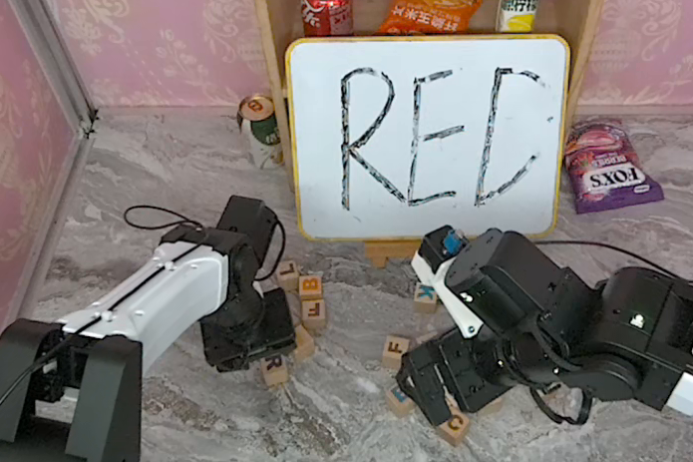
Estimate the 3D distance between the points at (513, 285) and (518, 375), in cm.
10.9
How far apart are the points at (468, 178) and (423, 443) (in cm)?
33.6
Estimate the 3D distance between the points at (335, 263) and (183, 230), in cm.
36.5
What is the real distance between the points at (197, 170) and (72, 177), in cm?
22.9
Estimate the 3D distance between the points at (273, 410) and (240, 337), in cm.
15.9
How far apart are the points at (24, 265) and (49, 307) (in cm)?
13.8
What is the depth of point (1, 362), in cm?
48.5
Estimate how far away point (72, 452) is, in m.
0.469
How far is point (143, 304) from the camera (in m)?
0.558
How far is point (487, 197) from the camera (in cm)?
98.9
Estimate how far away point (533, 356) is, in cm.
55.0
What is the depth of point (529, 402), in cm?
91.3
